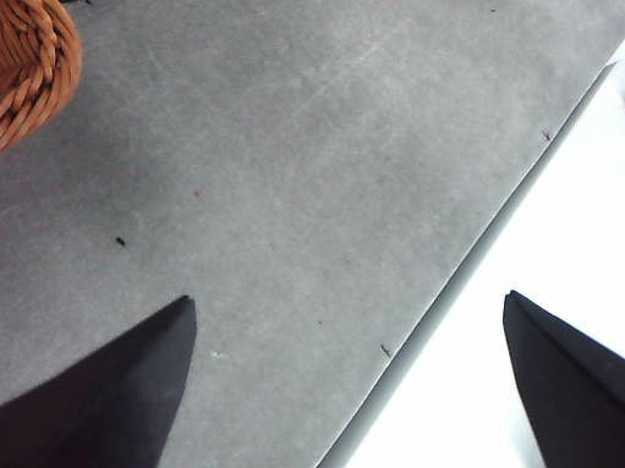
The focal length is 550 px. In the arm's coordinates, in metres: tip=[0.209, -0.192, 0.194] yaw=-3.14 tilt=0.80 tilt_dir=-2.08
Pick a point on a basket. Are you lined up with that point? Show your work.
Basket: at (15, 39)
Spot straight below the gripper: (193, 339)
Error right in the image ≈ -0.089 m
Error up in the image ≈ 0.109 m
Image right, in the arm's axes = (cos(yaw), sin(yaw)) = (cos(-3.14), sin(-3.14)) = (-1.000, -0.002)
Image up, in the arm's axes = (-sin(yaw), cos(yaw)) = (0.002, -1.000)
Move = error right · image right + error up · image up = -0.089 · (-1.000, -0.002) + 0.109 · (0.002, -1.000) = (0.089, -0.109) m
Goal = tip + move = (0.209, -0.192) + (0.089, -0.109) = (0.298, -0.301) m
Length of the move = √(0.089² + (-0.109)²) = 0.141 m
Lined up (within 0.02 m)? 0.141 ≥ 0.02, so no
